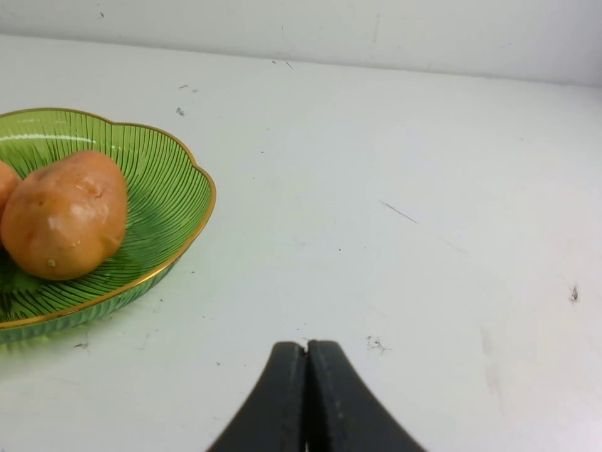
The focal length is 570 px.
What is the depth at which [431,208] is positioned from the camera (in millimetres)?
470

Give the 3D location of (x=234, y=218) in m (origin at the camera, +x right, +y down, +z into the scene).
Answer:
(-0.049, -0.006, 0.422)

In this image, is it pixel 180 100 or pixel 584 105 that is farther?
pixel 584 105

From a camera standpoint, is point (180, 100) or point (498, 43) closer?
point (180, 100)

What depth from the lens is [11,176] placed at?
33.7 cm

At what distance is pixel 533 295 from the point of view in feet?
1.267

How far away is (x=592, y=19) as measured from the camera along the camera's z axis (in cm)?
74.8

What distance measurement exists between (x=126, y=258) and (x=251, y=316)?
0.296 feet

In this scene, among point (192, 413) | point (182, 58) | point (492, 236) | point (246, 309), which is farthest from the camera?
point (182, 58)

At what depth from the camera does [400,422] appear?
0.284 meters

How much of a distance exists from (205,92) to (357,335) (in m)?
0.390

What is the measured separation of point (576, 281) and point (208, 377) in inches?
10.60

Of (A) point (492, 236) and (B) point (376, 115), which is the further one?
(B) point (376, 115)

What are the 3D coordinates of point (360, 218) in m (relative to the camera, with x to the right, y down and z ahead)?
(0.046, -0.006, 0.443)

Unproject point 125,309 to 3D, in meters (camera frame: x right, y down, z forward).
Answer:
(-0.101, 0.048, 0.326)

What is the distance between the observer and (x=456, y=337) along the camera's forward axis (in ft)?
1.119

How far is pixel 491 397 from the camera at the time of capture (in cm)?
30.4

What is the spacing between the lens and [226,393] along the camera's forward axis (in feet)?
0.932

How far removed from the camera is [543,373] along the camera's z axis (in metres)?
0.325

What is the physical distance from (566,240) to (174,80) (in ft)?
1.445

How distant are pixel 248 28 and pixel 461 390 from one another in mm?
567

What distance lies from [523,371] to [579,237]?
0.586 ft

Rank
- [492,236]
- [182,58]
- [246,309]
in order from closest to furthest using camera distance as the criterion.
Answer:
[246,309] < [492,236] < [182,58]
